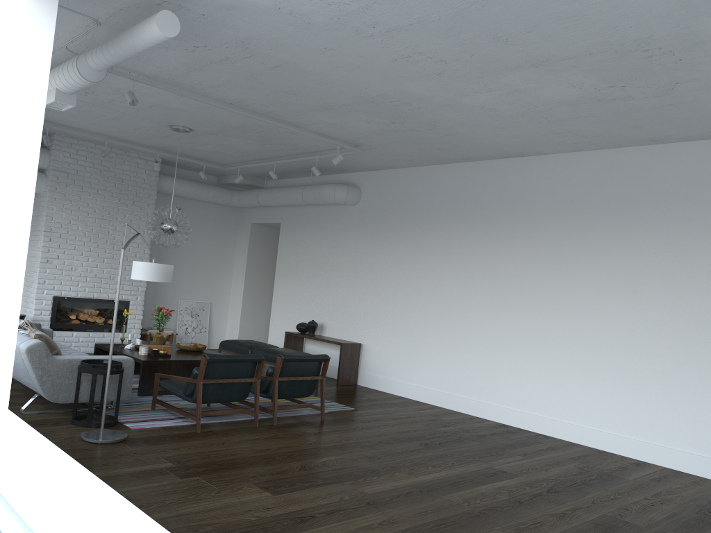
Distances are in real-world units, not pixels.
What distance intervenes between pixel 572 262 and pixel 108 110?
18.7 ft

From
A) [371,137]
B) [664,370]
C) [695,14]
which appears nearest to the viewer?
[695,14]

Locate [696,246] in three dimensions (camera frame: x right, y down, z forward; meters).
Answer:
(3.32, -0.19, 6.00)

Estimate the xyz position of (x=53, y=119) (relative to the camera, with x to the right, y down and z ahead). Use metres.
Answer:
(-3.99, -1.94, 8.15)

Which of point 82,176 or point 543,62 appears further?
point 82,176

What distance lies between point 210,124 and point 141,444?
13.4 ft

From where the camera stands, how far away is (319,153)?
27.9 ft

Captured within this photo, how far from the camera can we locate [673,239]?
242 inches

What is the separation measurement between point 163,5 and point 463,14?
80.6 inches

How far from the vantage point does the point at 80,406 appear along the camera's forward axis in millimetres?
5985

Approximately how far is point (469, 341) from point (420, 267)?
1.28m

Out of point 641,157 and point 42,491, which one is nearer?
point 42,491

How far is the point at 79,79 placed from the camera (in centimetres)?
458

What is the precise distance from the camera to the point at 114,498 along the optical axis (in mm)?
2173

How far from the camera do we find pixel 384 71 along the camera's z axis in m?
5.08

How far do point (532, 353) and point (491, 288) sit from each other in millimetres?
955

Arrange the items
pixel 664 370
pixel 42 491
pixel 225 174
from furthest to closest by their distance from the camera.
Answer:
pixel 225 174
pixel 664 370
pixel 42 491

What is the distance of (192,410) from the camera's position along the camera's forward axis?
6.26m

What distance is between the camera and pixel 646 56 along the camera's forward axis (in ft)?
14.0

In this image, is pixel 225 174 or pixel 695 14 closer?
pixel 695 14

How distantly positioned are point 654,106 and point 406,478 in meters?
3.73

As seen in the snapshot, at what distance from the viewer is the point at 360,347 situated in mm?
9109

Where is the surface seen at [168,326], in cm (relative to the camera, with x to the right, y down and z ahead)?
(-334, 107, 1099)
